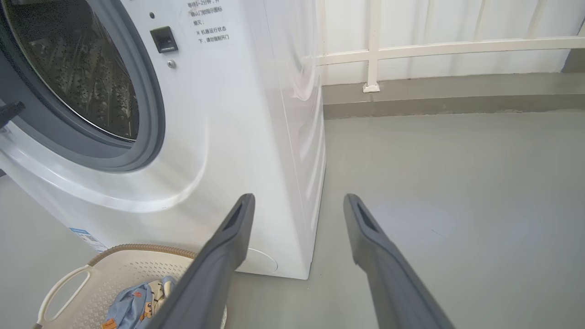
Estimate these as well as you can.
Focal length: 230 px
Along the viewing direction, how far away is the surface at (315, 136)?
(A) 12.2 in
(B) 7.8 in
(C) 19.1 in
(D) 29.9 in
C
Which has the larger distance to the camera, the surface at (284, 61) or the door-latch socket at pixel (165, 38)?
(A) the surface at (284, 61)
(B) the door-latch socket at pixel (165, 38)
A
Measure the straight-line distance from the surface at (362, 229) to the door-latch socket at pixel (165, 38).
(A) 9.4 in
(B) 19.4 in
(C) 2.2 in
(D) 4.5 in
A
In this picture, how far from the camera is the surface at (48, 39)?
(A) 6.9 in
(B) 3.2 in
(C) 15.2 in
C
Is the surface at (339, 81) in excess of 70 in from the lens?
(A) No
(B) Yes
A
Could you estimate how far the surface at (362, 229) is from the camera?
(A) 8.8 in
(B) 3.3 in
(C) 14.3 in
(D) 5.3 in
B
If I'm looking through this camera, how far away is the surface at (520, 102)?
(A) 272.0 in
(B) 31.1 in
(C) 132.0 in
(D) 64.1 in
B
